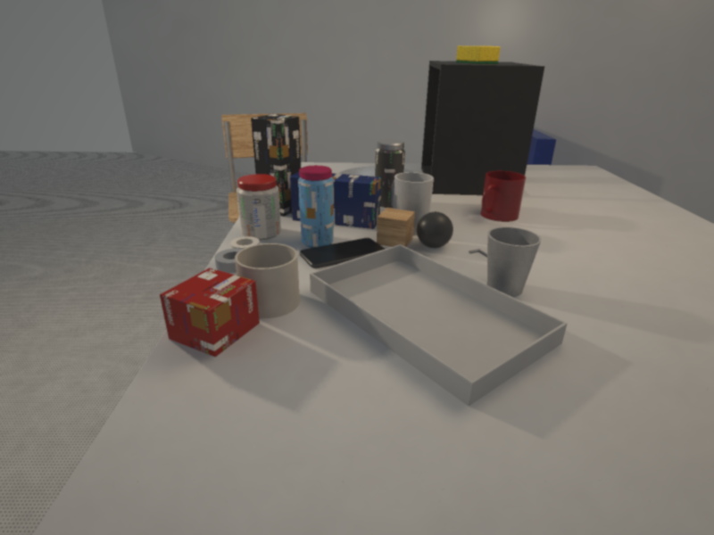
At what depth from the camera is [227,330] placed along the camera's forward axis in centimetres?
56.2

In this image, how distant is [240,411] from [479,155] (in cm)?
89.4

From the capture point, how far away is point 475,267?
78.9cm

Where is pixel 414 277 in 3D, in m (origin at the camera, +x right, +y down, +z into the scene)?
(0.095, 0.017, 0.745)

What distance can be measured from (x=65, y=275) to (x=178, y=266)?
1.943 feet

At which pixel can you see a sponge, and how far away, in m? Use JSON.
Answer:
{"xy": [477, 54], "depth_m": 1.095}

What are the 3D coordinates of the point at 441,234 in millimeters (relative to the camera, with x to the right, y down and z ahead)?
(154, -60, 822)

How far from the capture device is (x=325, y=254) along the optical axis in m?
0.810

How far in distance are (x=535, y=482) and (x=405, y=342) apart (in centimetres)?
20.2

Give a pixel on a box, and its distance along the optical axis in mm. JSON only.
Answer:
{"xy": [278, 152], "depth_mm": 945}

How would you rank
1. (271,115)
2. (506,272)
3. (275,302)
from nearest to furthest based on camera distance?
(275,302)
(506,272)
(271,115)

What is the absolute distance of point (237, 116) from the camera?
222.6 cm

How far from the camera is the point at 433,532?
35.8 centimetres

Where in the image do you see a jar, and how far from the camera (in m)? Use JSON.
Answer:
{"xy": [388, 166], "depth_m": 1.023}

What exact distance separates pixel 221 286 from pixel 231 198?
1.810 meters

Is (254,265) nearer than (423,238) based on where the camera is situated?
Yes

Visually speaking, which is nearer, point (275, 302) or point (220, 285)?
point (220, 285)

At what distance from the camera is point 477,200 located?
113.7cm

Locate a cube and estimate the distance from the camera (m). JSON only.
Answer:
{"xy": [394, 227], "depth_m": 0.846}

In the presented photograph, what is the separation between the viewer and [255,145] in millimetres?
968

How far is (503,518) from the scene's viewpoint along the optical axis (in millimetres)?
370
